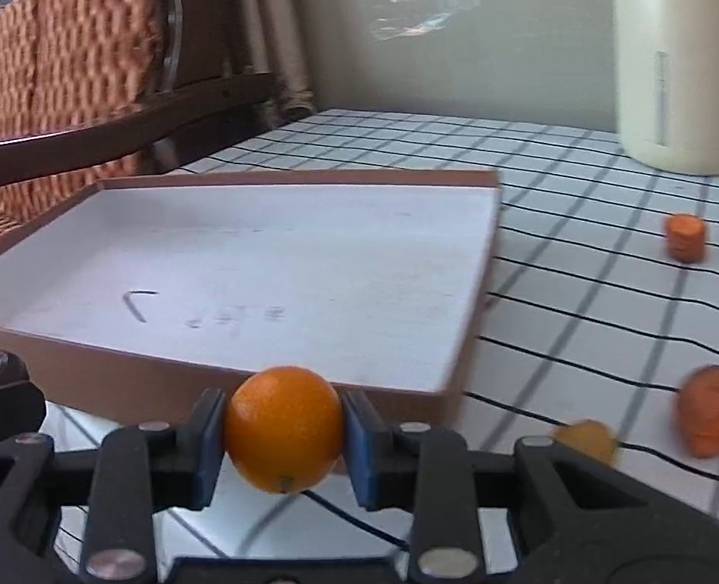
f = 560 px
### Estimate the camera's range to the cream thermos jug located at (680, 44). In metres, please.
0.376 m

### Could you estimate how far the surface at (500, 115) is from the camera? In metres, please.
0.663 m

### If I drew a straight line from the cream thermos jug located at (680, 44) to the surface at (36, 71), how long would it be? In metres, please.
1.134 m

### Depth-wise, which is further back, the surface at (520, 19) or the surface at (315, 89)?
The surface at (315, 89)

### I'm wondering how far the surface at (315, 89) is from the surface at (520, 19). In metres, please.
0.353 m

### Which of the two, the surface at (185, 337) or the surface at (187, 144), is further from the camera?
The surface at (187, 144)

